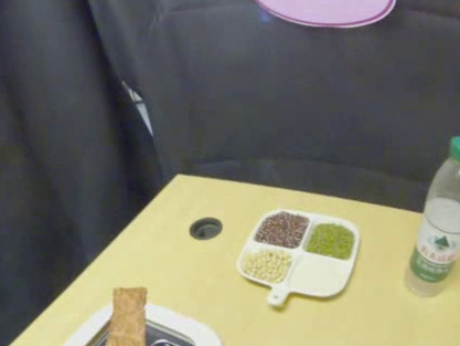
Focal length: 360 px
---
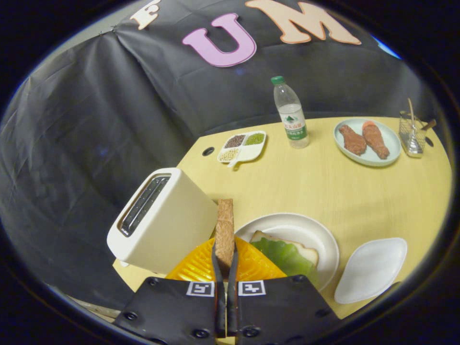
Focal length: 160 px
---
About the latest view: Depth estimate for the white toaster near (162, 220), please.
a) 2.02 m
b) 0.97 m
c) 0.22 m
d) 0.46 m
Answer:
c
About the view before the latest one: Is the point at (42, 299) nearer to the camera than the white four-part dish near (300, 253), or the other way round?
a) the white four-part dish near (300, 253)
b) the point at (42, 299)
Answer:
a
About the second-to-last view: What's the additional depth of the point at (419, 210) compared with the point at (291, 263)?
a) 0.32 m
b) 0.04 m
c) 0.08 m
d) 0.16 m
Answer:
d
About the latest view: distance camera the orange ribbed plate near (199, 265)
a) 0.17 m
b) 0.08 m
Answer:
b
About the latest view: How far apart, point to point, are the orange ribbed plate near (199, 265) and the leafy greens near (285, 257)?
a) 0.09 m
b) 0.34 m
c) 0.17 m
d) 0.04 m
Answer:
c
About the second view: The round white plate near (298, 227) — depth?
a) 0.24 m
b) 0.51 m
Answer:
a
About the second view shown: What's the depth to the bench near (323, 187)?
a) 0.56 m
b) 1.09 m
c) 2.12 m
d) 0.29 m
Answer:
d
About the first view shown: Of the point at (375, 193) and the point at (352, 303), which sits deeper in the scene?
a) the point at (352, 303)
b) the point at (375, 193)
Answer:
b
